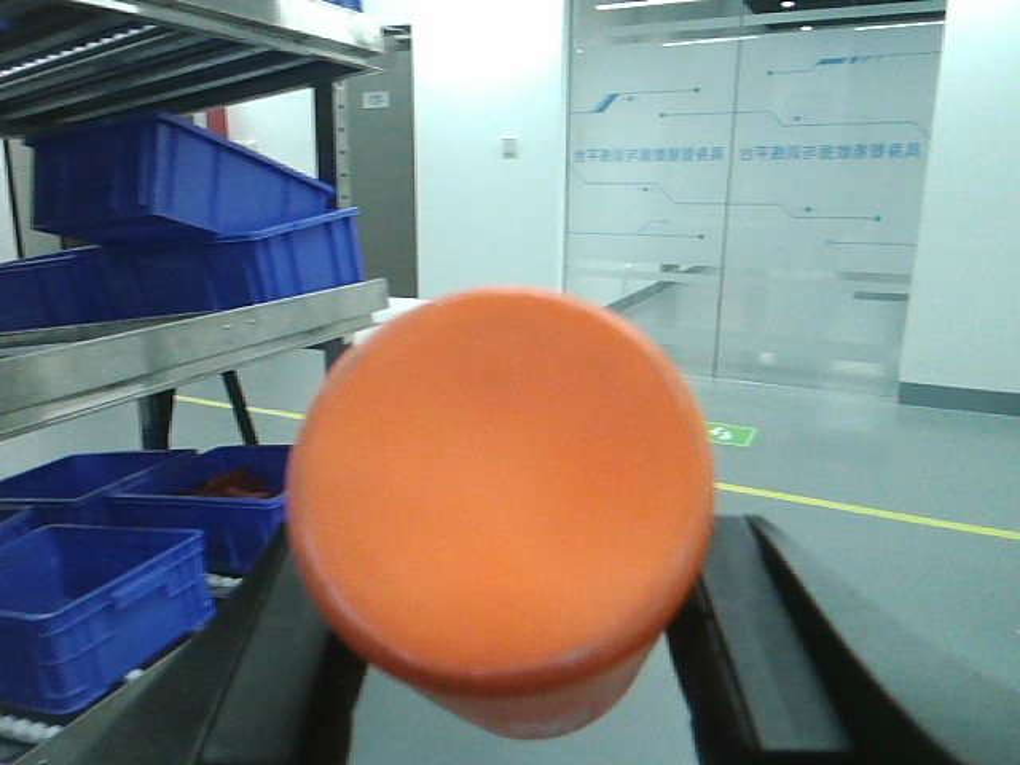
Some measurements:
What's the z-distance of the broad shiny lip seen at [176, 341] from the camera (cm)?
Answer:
102.6
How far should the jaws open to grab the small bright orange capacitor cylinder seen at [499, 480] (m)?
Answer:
0.043
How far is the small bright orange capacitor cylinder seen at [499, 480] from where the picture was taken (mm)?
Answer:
80
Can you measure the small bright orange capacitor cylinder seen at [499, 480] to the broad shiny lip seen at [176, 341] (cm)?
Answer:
103.9
